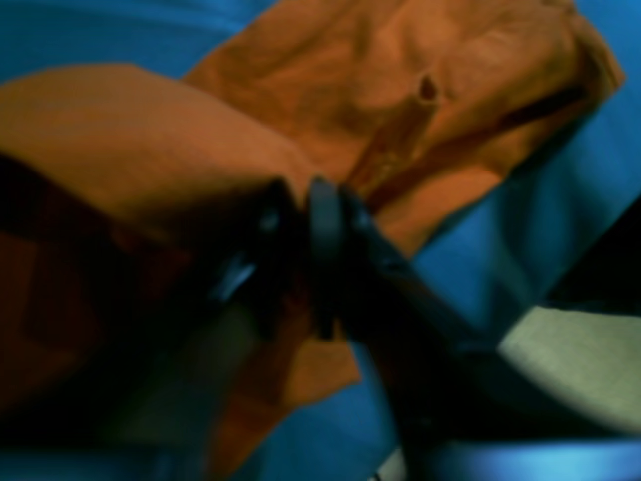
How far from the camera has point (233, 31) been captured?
0.642 feet

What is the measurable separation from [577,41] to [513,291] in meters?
0.15

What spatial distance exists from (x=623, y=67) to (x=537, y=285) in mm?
190

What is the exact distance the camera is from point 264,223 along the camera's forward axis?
0.286ft

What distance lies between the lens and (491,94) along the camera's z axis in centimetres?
20.4

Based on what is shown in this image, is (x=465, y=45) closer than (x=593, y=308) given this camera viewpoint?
Yes

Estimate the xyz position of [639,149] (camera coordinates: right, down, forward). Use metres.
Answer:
(0.233, -0.066, 0.268)

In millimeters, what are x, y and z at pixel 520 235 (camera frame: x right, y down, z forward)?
(123, -3, 227)

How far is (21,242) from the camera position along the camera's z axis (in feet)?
0.49

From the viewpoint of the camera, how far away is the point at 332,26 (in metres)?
0.20

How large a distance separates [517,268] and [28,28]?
291 millimetres

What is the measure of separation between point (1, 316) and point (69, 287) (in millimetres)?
28

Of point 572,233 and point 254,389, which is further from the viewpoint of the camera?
point 572,233

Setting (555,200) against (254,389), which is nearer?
(254,389)

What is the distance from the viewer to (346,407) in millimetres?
186

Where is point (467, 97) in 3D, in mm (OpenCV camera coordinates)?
(79, -77, 200)

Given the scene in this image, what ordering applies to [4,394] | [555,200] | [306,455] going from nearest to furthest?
[4,394] → [306,455] → [555,200]

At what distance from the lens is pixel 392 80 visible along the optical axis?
197mm

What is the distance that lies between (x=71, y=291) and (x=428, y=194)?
18.1 centimetres

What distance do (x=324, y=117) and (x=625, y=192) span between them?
8.86 inches

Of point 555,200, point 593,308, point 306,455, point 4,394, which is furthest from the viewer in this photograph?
point 593,308

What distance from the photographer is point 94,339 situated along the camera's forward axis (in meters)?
0.15

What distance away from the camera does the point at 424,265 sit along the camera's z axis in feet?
0.68
